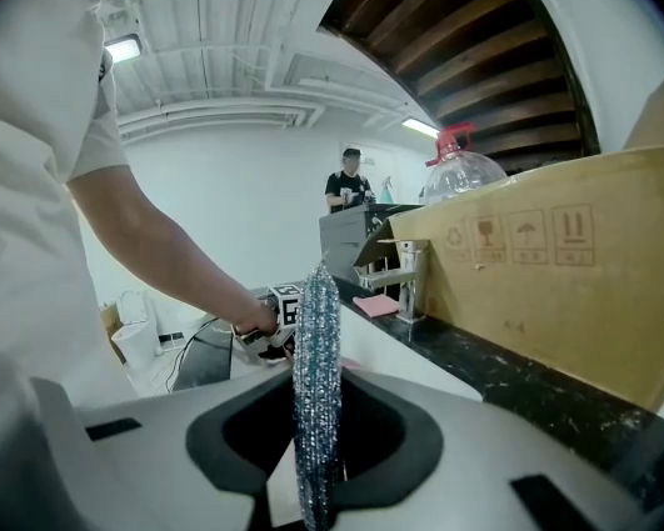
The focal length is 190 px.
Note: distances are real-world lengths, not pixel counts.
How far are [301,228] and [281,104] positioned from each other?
1481 millimetres

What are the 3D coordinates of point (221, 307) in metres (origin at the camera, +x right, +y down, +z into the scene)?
(-0.192, 0.073, 0.296)

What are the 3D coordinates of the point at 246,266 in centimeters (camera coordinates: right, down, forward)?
(-102.8, 0.8, 216.8)

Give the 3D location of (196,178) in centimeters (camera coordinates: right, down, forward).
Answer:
(-154.4, -103.8, 180.3)

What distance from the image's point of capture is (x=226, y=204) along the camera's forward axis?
6.536 ft

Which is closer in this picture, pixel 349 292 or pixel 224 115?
pixel 349 292

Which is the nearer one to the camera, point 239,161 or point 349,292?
point 349,292

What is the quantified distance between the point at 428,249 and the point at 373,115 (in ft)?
9.354

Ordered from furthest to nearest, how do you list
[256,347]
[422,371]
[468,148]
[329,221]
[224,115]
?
[224,115], [329,221], [468,148], [256,347], [422,371]

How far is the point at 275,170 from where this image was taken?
217.7 cm

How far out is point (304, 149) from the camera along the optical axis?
7.503 feet

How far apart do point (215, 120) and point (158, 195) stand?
1094 millimetres

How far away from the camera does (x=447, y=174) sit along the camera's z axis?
1.431 ft

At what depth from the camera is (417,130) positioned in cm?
294.1

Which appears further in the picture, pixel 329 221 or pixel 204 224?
pixel 204 224

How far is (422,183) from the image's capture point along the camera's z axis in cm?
310.9

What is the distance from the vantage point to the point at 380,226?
0.512 metres

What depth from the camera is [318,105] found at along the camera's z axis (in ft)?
6.037

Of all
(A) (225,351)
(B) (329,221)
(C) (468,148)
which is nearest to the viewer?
(A) (225,351)

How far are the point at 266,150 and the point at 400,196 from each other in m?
2.121

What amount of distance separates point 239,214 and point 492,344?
7.828 ft

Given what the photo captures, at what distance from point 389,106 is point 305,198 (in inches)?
65.16

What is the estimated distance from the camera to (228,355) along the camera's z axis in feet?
0.952
